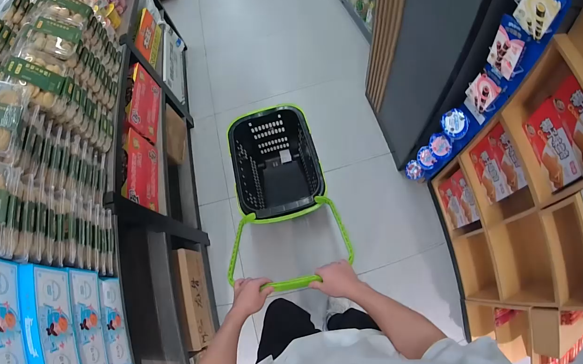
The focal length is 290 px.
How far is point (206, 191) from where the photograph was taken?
1.835m

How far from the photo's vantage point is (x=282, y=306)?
37.57 inches

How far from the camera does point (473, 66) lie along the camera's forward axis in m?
0.673

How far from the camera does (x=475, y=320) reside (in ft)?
4.195

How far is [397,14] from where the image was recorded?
98.0 centimetres

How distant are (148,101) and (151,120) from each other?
0.343 feet

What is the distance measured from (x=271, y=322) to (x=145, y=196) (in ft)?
2.390

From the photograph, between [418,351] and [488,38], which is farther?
[488,38]

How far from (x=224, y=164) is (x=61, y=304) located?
4.843ft

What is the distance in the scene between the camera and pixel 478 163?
1079 millimetres

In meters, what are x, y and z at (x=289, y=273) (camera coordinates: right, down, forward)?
(-0.002, 0.527, 1.601)

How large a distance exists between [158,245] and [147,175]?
318 millimetres

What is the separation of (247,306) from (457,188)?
1.196 meters

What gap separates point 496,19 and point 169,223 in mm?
1454

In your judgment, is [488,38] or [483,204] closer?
[488,38]

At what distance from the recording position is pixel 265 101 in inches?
76.70

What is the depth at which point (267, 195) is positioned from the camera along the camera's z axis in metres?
1.653

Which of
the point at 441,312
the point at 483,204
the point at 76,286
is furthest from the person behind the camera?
the point at 441,312

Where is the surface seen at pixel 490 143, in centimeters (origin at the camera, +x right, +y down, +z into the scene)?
(80.1, -13.8, 93.6)

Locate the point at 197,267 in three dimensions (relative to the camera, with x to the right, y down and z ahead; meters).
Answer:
(-0.474, 0.446, 1.378)

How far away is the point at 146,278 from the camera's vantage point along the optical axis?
1.071 meters

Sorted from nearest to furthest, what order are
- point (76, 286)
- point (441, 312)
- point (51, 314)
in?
point (51, 314) → point (76, 286) → point (441, 312)
